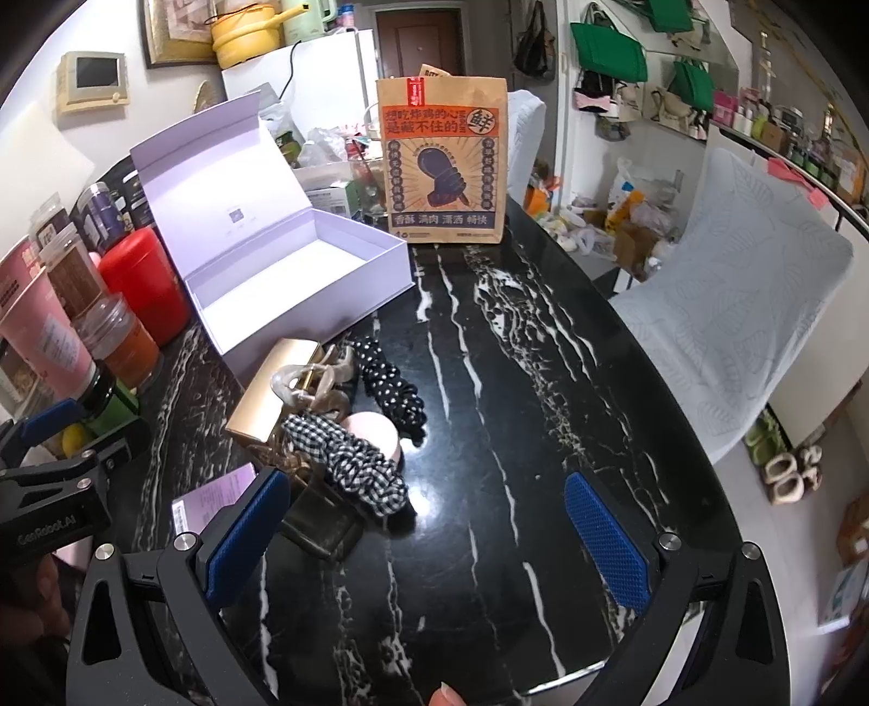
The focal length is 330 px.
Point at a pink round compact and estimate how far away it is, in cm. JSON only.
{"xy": [375, 432], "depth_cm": 23.4}
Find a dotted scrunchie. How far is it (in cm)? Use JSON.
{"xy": [394, 391], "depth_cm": 25.5}
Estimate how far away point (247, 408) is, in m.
0.235
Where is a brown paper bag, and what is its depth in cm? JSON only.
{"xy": [446, 163], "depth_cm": 35.3}
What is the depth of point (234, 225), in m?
0.387
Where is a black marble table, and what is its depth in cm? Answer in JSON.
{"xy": [516, 380], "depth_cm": 28.1}
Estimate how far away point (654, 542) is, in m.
0.063
